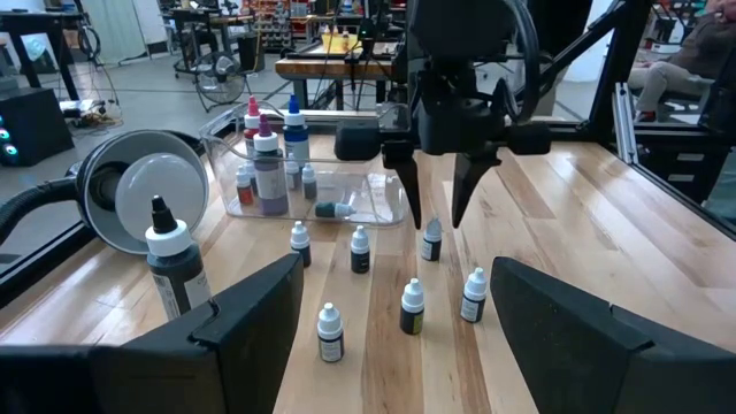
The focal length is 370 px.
I'm aiming for the purple-tipped bottle near x=269, y=165: left or right from here?

Left.

Please estimate how far the white cap near x=412, y=299 lies ahead of the gripper tips along its pointing axis.

15.1 cm.

Left/right offset of the white cap near x=412, y=299 with respect to the end effector?

Right 2.1 cm.

In the gripper's own coordinates, how far up or down is the white cap near x=412, y=299 from its approach axis?

Down 10.9 cm.

